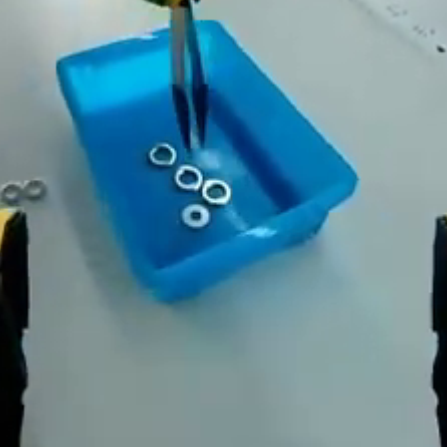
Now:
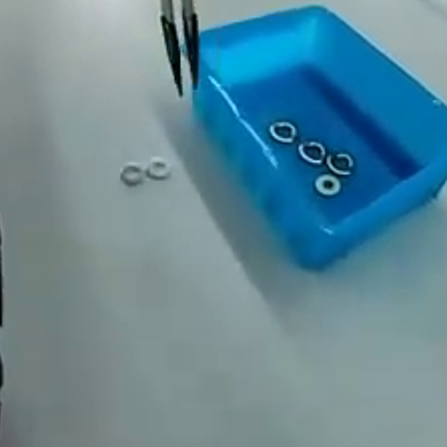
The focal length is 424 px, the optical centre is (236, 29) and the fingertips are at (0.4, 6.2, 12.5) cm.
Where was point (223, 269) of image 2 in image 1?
[87, 294]
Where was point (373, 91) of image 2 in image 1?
[261, 116]
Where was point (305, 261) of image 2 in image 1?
[157, 295]
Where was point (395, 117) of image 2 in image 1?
[279, 145]
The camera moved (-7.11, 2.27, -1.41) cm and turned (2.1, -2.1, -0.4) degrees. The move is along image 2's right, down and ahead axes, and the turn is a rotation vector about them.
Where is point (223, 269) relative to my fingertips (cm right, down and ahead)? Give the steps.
In image 1: (87, 294)
Lens distortion: too large to triangulate
Estimated depth: about 19.7 cm
Right of the camera: about -0.7 cm
Down from the camera: about 12.6 cm
From the fingertips = (right, down, depth) - fingertips = (-0.7, 12.6, 19.7) - (0.4, 6.2, 12.5) = (-1.1, 6.4, 7.2) cm
Between the fingers? no
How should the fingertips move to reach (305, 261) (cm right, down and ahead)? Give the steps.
In image 1: (157, 295)
Lens distortion: too large to triangulate
Estimated depth: about 19.6 cm
Right of the camera: about 3.6 cm
Down from the camera: about 12.2 cm
From the fingertips = (right, down, depth) - fingertips = (3.6, 12.2, 19.6) - (0.4, 6.2, 12.5) = (3.2, 6.0, 7.1) cm
Between the fingers? no
